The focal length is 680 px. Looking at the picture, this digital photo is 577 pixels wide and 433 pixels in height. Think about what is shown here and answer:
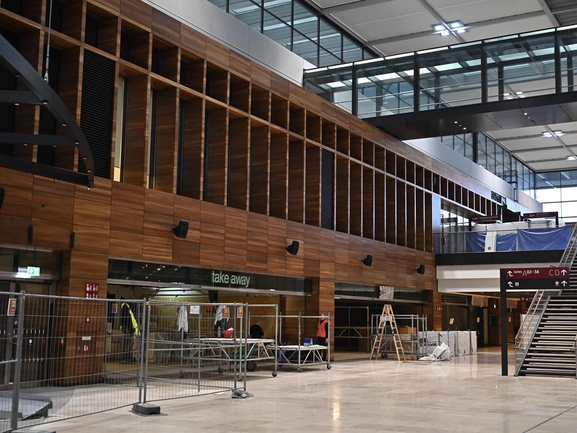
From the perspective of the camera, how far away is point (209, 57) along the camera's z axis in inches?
787

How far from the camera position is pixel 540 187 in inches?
2303

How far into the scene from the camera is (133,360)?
13.1m

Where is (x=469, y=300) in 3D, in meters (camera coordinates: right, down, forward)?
(10.74, 4.97, 40.28)

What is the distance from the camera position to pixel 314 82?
87.5 feet

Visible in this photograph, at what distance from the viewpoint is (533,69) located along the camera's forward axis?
2506cm

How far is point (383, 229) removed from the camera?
30.0m

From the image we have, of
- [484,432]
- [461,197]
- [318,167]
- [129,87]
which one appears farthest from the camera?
[461,197]

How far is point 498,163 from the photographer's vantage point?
49.3 metres

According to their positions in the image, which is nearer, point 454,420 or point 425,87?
point 454,420

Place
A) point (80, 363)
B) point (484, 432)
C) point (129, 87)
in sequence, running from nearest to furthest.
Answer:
point (484, 432) → point (80, 363) → point (129, 87)

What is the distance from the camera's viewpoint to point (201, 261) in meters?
19.0

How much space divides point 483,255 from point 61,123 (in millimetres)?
26450

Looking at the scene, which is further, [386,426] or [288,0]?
[288,0]

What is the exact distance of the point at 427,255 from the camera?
111 ft

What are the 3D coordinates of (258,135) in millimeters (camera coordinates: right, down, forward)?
(-1004, -2711, 22562)

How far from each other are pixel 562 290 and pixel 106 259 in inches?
672

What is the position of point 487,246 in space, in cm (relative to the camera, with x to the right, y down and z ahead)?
(969, 147, 3306)

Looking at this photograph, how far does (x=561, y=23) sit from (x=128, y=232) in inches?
912

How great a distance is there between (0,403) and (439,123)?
68.2ft

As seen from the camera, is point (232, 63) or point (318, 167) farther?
point (318, 167)

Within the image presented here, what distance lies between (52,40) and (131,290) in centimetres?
688

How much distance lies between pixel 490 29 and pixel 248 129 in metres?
15.6
